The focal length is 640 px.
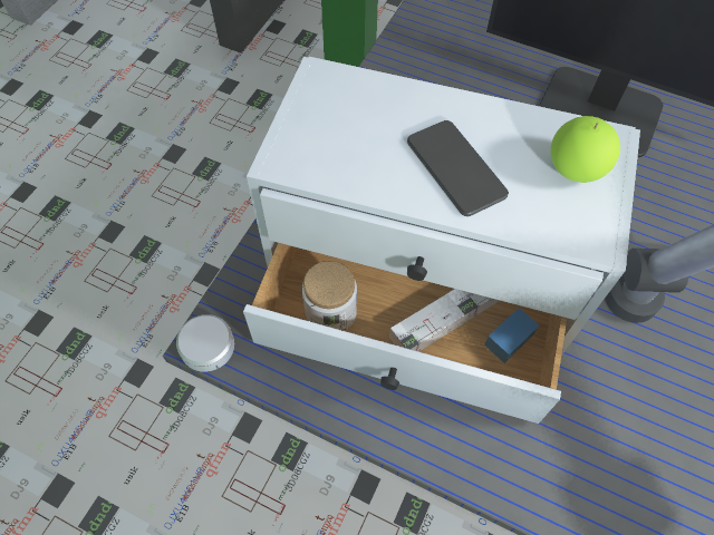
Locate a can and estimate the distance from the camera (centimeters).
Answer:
[205,342], 98.6 centimeters

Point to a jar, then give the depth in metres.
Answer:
[330,295], 0.932 metres

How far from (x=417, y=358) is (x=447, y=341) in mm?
147

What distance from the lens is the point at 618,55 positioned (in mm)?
1147

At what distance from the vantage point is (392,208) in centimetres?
81.8

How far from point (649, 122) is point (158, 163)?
156.1cm

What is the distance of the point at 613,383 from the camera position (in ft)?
3.263

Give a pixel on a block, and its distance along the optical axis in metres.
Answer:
(511, 334), 0.978 metres

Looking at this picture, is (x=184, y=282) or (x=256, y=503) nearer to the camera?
(x=256, y=503)

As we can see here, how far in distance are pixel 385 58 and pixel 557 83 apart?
1.155 feet

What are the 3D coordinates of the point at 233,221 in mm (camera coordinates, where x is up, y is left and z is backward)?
(149, 397, -2078)

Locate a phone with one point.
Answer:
[457,168]

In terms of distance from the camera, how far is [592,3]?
3.585 feet

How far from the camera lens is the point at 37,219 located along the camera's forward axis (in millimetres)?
2078

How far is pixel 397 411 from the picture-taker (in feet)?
3.184

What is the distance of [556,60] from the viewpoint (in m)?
1.342

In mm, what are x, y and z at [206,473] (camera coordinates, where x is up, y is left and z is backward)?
(-539, 393, -1687)

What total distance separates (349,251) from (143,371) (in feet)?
3.737

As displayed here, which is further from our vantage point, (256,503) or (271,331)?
(256,503)

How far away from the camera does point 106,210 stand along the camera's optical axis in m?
2.097

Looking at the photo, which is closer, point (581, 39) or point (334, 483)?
point (581, 39)
